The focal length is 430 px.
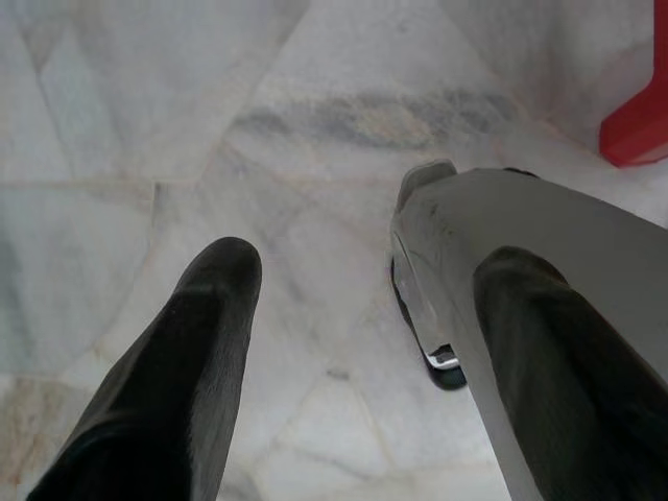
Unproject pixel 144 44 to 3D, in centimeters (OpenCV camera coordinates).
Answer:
(-28.6, -30.3, 62.5)

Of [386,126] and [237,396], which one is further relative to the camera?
[386,126]

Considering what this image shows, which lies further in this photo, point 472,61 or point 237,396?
point 472,61

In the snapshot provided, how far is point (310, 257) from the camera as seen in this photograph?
59.4cm

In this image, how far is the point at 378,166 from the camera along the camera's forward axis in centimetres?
57.4

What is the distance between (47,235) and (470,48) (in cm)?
68.4

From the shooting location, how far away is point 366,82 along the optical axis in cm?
57.2

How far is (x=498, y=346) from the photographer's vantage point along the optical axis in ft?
0.287

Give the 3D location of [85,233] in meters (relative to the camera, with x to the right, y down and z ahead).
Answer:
(-0.392, -0.024, 0.655)

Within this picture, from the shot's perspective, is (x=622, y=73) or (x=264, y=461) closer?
(x=622, y=73)

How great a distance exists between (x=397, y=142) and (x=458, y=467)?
1.458ft

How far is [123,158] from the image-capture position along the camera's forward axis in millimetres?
638

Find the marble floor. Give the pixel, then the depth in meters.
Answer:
[314, 125], 0.587 meters

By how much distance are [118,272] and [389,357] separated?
1.400 ft

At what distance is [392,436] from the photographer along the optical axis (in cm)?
58.3

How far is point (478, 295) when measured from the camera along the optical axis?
0.099 metres

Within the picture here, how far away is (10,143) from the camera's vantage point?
0.672 meters

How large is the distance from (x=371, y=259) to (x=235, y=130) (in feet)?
0.872
